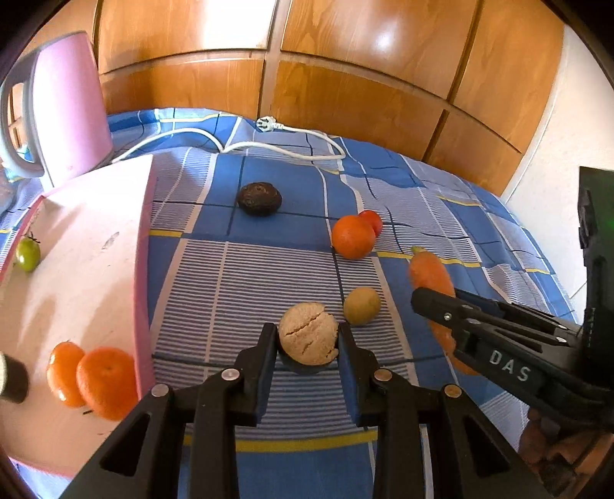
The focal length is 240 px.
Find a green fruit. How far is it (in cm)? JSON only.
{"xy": [361, 305], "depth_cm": 15.6}
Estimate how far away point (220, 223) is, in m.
0.207
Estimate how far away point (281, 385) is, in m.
0.125
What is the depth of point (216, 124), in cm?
34.6
